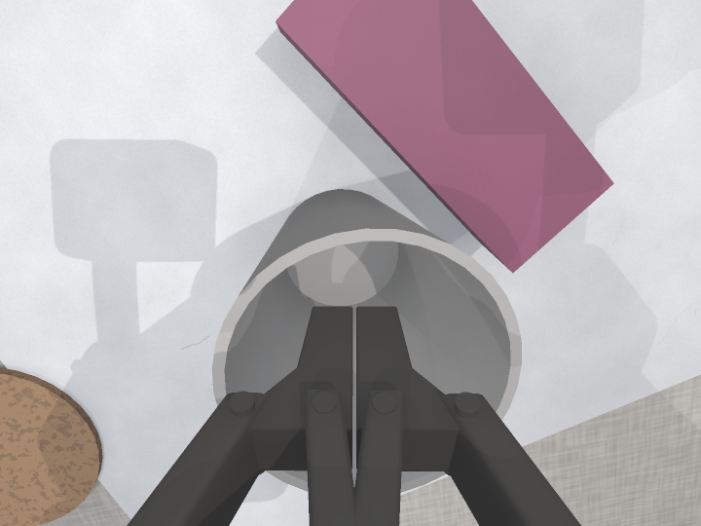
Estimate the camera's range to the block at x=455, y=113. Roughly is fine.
It's about 17 cm away.
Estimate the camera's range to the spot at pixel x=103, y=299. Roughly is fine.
It's about 22 cm away.
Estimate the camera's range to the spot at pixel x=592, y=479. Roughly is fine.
It's about 29 cm away.
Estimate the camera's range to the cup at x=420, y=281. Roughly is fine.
It's about 19 cm away.
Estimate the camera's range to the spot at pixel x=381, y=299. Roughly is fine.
It's about 22 cm away.
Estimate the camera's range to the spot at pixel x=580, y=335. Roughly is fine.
It's about 25 cm away.
